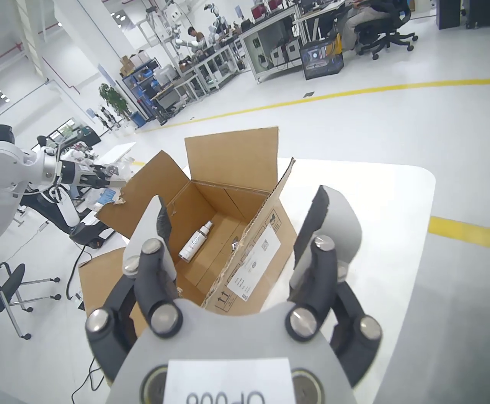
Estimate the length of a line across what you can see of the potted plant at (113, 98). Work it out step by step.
Actual size ~ 112.6 cm
Opposite edges: (100, 86), (129, 114)
Size in pixels = sqrt((129 - 100)**2 + (114 - 86)**2) = 40 px
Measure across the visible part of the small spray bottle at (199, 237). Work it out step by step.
Actual size ~ 13.2 cm
Opposite edges: (183, 259), (211, 221)
Size in pixels = sqrt((211 - 183)**2 + (259 - 221)**2) = 47 px
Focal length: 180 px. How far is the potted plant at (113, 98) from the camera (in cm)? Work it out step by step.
Depth = focal length * actual size / size in pixels = 180 * 112.6 / 40 = 506.7 cm
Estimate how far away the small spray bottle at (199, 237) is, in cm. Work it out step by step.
Depth = focal length * actual size / size in pixels = 180 * 13.2 / 47 = 50.6 cm
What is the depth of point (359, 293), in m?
0.311
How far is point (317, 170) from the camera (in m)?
0.547
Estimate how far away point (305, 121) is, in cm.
191.9
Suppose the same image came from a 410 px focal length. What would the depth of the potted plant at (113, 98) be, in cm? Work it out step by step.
Depth = focal length * actual size / size in pixels = 410 * 112.6 / 40 = 1154.2 cm
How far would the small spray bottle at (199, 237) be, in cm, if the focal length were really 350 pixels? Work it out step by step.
Depth = focal length * actual size / size in pixels = 350 * 13.2 / 47 = 98.3 cm
